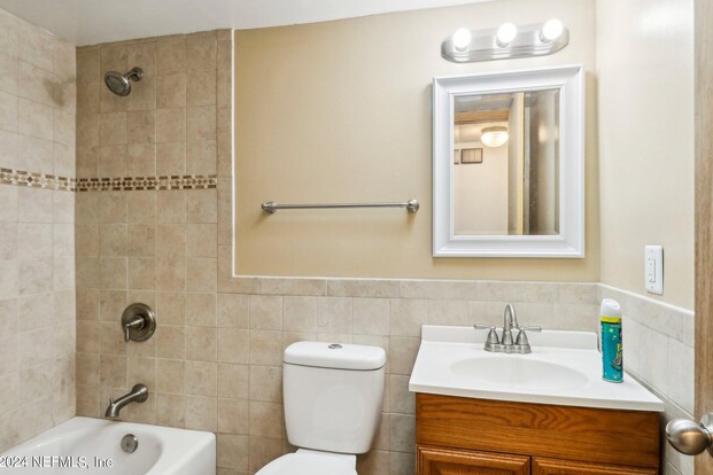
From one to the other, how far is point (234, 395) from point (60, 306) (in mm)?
947

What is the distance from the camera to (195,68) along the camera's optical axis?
1.83 metres

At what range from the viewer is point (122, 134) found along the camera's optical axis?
1.91m

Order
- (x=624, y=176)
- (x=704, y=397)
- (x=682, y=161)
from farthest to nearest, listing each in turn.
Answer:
(x=624, y=176) → (x=682, y=161) → (x=704, y=397)

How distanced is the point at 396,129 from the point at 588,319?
3.47ft

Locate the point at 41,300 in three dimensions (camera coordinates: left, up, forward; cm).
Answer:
(143, -28, 180)

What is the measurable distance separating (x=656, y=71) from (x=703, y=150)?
64cm

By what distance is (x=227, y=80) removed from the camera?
1.80 meters

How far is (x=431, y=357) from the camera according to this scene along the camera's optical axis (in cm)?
143

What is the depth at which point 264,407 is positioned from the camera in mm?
1753

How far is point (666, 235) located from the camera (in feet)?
3.44

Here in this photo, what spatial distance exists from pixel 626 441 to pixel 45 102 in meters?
2.56

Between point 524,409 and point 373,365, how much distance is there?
1.81 feet

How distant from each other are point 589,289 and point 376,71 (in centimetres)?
122

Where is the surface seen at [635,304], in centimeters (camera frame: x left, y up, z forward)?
(-84, -20, 121)

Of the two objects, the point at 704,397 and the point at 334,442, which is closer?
the point at 704,397

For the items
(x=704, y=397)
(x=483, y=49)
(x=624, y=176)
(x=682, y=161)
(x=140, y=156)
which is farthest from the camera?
(x=140, y=156)

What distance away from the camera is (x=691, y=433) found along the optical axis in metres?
0.58

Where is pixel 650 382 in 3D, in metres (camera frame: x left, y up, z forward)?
(-0.83, -0.41, 1.14)

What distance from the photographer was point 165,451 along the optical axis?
1.64 m

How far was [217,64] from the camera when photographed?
5.94 ft

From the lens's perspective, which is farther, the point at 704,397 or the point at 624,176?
the point at 624,176

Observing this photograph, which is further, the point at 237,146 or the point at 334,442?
the point at 237,146
